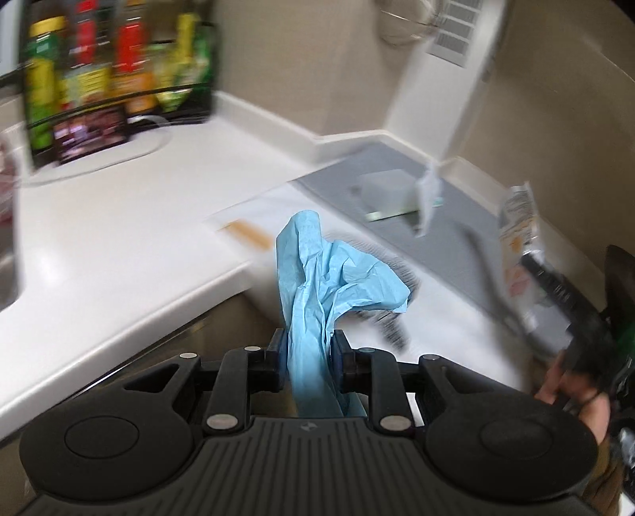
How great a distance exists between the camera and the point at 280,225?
34.9 centimetres

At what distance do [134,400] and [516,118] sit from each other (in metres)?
0.78

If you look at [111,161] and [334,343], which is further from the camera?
[111,161]

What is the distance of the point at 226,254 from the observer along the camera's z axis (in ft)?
1.04

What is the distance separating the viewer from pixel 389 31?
1.217ft

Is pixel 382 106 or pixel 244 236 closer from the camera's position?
pixel 244 236

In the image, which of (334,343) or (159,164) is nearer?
(334,343)

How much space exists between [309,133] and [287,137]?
0.04 meters

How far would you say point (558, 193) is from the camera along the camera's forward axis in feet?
1.66

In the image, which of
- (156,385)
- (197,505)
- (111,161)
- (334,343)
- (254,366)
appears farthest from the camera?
(111,161)

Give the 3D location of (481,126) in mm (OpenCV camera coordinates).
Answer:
(404, -336, 571)

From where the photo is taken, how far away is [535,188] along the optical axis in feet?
1.78

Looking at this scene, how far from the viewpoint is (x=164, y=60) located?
1.449ft

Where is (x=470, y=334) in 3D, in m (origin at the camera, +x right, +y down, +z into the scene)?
(0.189, 0.081, 0.314)

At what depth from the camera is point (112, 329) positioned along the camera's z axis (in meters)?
0.22

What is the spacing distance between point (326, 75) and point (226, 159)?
219 millimetres

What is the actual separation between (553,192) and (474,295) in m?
0.43

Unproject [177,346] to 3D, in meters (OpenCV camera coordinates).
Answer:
(-0.161, 0.095, 0.318)

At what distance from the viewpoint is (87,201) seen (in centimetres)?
32.3

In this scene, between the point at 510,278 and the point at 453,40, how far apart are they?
46.8 cm

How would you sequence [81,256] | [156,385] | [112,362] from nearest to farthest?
[156,385] → [112,362] → [81,256]

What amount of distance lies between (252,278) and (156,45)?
517 mm

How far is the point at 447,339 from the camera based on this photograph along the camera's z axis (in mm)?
292
